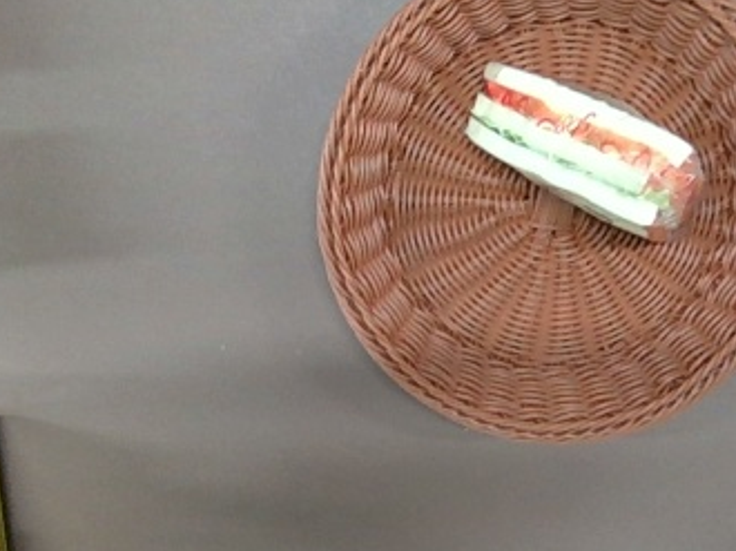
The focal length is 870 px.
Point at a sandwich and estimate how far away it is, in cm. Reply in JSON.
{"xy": [587, 143], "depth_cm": 46.4}
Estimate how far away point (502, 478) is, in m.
0.619
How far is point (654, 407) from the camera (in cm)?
54.8
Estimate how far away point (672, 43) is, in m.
0.518
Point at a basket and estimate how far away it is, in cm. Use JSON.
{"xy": [462, 286], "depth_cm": 57.3}
